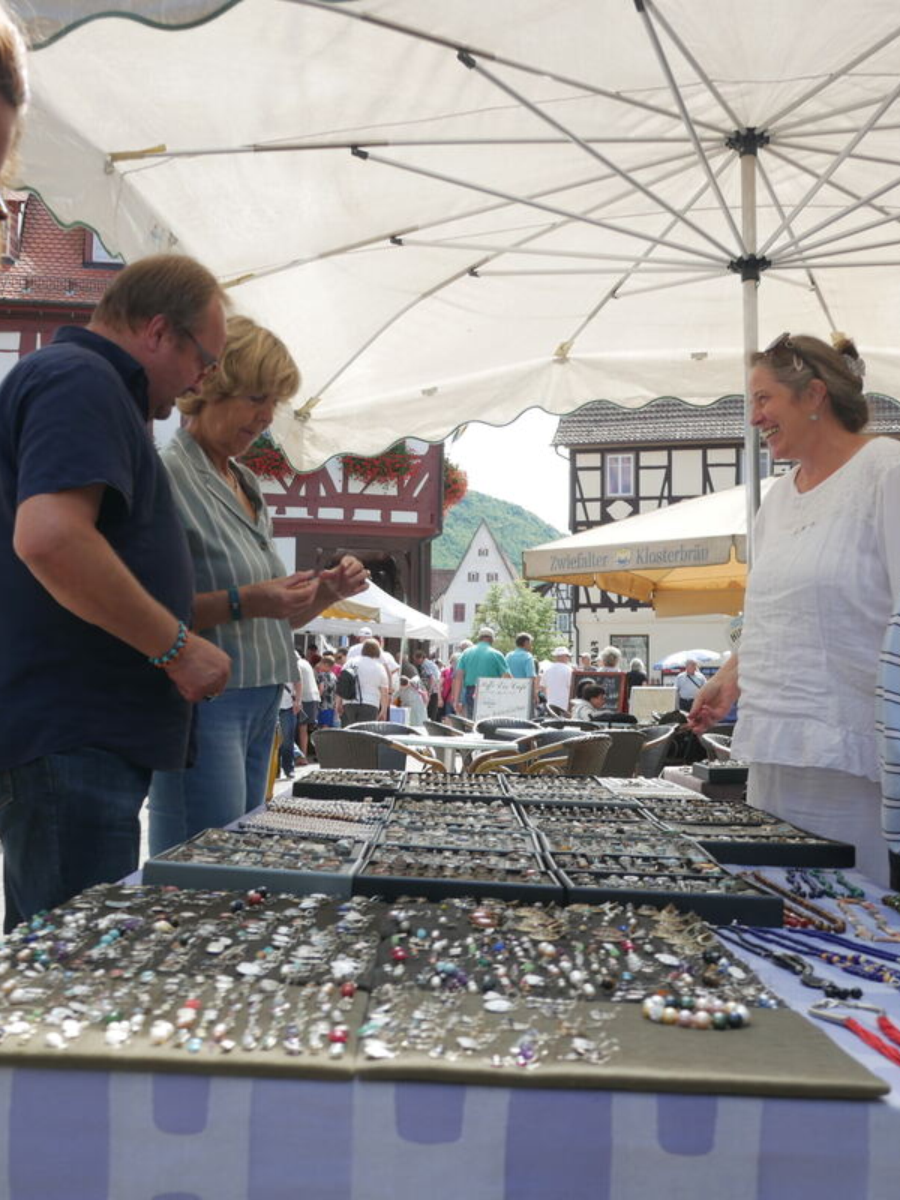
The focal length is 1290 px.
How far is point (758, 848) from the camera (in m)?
2.183
